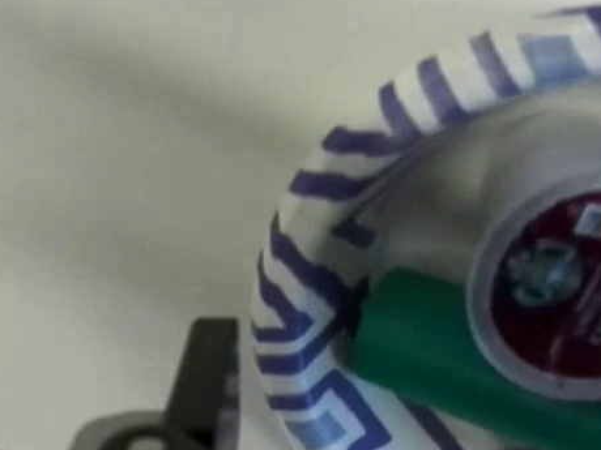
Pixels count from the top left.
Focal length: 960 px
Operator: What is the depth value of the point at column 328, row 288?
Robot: Roughly 21.0 centimeters.
